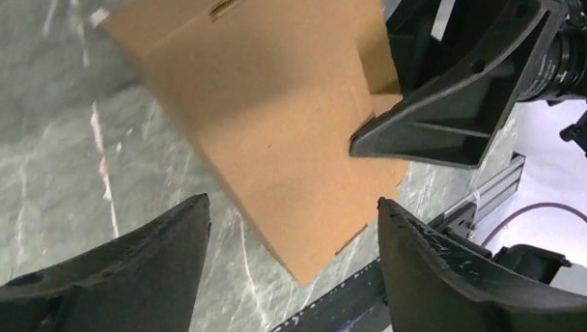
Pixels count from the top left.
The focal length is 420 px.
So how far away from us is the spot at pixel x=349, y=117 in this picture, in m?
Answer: 0.225 m
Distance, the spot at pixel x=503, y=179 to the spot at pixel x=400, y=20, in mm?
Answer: 482 mm
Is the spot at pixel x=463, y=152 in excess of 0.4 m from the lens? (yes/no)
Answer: No
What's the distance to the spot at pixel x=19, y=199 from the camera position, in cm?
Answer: 18.4 cm
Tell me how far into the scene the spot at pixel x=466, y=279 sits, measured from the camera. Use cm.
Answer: 7.7 cm
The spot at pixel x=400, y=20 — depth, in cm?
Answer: 26.8 cm
